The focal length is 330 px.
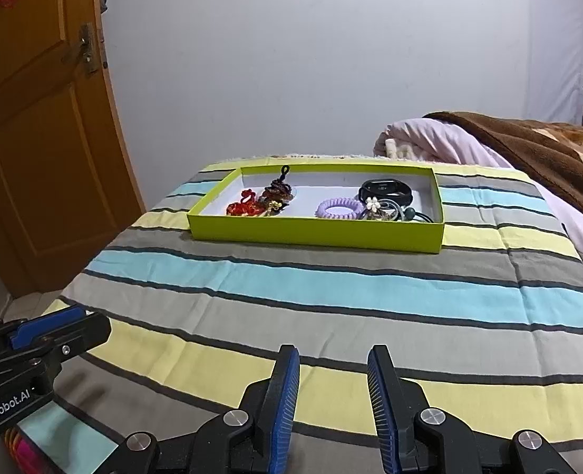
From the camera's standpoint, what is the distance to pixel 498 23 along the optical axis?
1.170m

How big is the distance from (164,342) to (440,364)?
213 millimetres

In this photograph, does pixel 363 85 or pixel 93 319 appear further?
pixel 363 85

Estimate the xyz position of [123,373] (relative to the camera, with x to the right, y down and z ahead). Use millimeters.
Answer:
(-138, 103, 218)

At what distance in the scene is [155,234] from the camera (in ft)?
1.321

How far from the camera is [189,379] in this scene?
20.9 cm

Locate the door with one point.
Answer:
[32, 121]

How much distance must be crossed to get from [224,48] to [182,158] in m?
0.519

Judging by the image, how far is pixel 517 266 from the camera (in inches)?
9.88

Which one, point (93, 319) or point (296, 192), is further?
point (296, 192)

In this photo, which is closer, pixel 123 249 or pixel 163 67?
pixel 123 249

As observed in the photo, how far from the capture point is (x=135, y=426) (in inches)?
6.92

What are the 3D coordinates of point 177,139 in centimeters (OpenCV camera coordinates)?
(-51.0, -43.8, 133.7)

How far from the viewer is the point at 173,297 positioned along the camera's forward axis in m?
0.292

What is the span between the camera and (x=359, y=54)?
1.244 metres

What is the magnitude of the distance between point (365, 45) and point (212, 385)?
1441mm

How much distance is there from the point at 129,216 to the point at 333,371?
3.686 feet

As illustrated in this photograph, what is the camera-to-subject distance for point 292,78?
1271 millimetres
